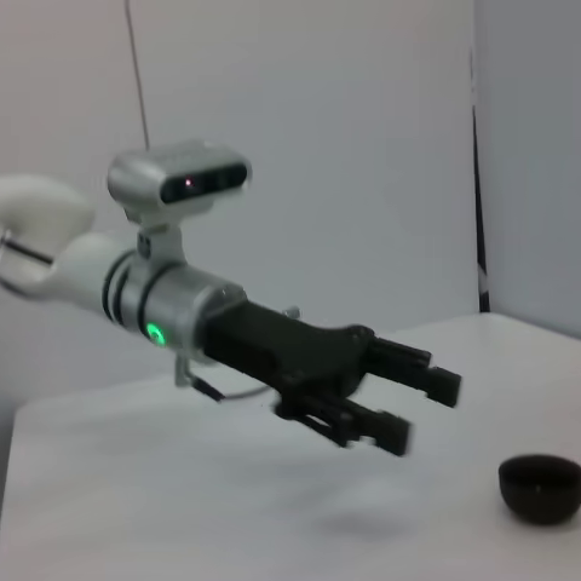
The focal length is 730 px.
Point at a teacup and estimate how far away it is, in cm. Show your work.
Position in the image: (541, 488)
Endpoints: (542, 454), (542, 525)
Size in the image = 525 − 454 = 71 px
Physical size ≈ 4.5 cm
Distance = focal length × physical size / size in the image = 730 × 4.5 / 71 = 46.3 cm
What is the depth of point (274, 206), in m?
0.847
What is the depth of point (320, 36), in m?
0.820
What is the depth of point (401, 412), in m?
0.667
